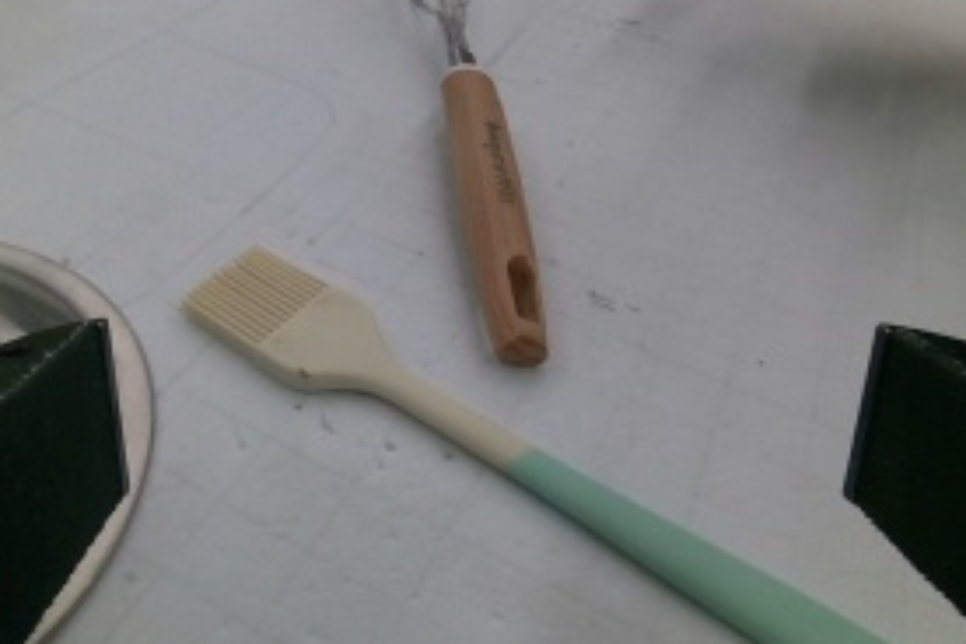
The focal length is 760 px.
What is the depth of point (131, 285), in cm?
21.3
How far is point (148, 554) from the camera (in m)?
0.158
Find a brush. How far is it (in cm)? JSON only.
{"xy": [292, 320], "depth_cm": 19.9}
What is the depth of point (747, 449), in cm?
19.1
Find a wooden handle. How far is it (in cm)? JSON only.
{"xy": [488, 180], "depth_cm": 23.0}
